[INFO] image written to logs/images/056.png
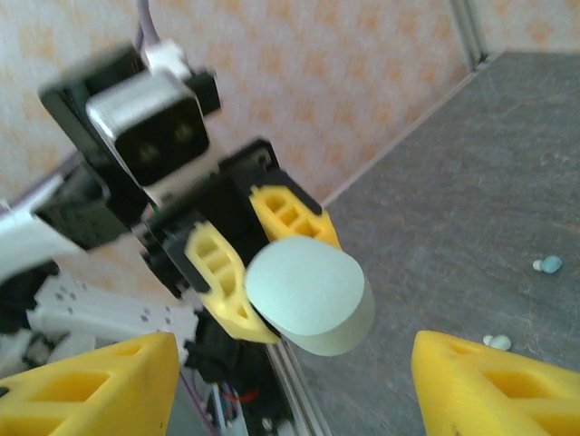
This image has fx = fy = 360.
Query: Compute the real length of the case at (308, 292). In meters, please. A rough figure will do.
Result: 0.06 metres
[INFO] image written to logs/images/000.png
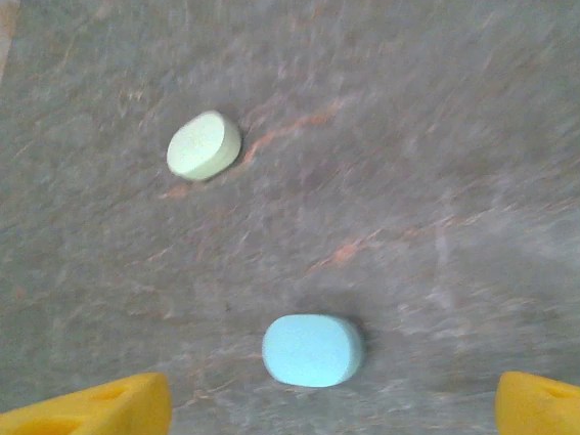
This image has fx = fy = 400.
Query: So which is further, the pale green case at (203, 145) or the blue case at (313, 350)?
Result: The pale green case
